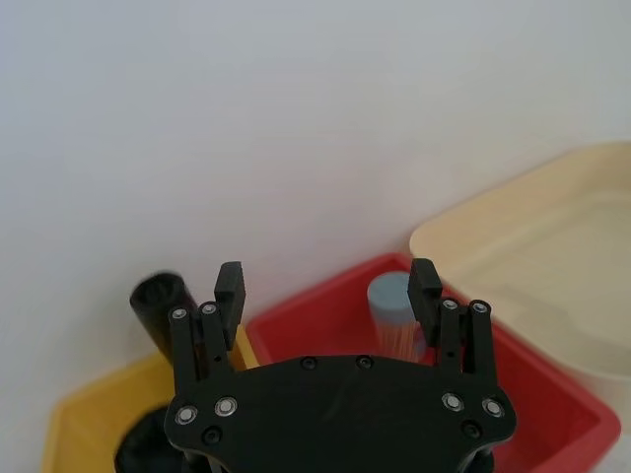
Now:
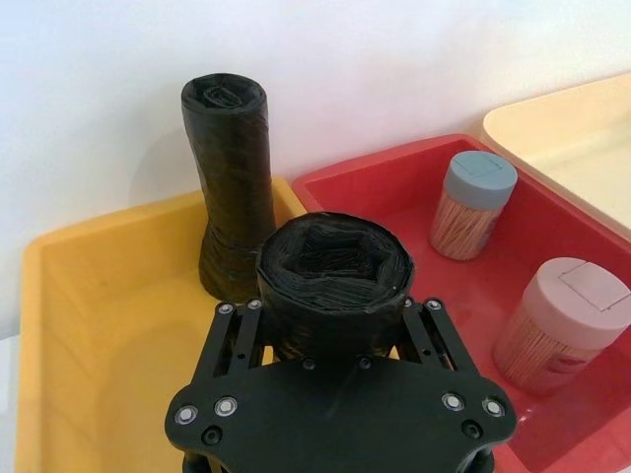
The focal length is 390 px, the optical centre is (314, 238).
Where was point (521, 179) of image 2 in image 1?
hidden
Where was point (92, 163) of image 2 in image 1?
[90, 342]
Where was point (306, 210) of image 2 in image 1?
[254, 348]
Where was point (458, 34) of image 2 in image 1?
[360, 184]
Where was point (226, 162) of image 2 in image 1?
[165, 336]
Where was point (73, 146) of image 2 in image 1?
[75, 335]
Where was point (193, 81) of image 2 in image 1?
[141, 283]
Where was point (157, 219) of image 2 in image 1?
[144, 372]
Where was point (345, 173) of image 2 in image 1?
[291, 308]
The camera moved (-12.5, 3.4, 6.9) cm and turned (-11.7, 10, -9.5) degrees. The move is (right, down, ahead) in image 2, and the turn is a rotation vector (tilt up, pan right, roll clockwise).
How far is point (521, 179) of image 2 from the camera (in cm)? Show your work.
Same point in image 1: hidden, so can't triangulate
Depth ≈ 31.2 cm
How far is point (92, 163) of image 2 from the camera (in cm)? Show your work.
Same point in image 1: (90, 342)
Lens distortion: small
With the camera's turn undone = (90, 342) rotated by (11.7, -10, 9.5) degrees = (-14, 220)
Parallax in x = -14 - 92 = -106 px
Pixels from centre = -14 - 314 = -328 px
Depth = (focal length × move right - pixels from centre × move ahead) / parallax = (390 × (-12.5) - (-328) × 6.9) / (-106) = (-4875 - (-2263.2)) / (-106) = -2611.8 / (-106) = 24.6 cm
